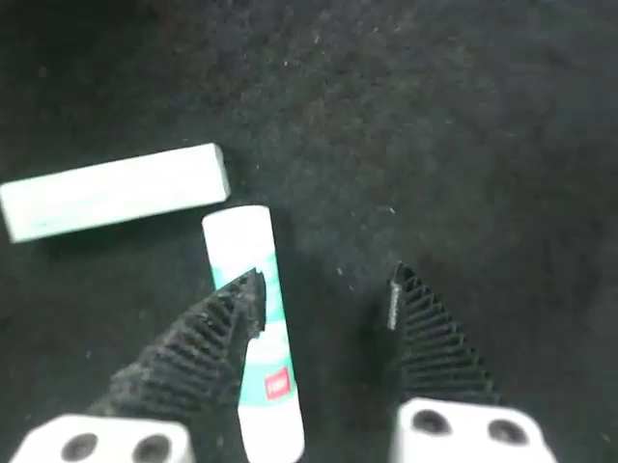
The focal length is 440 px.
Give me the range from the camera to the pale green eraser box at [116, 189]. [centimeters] 12.9 centimeters or so.
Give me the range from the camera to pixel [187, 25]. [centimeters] Estimated at 13.5 centimeters.
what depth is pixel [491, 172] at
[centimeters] About 15.0 centimeters.
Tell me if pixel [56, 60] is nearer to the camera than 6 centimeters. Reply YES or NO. NO
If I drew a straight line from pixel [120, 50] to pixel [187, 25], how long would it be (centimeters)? 2.2 centimeters
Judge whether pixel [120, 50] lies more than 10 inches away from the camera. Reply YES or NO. NO
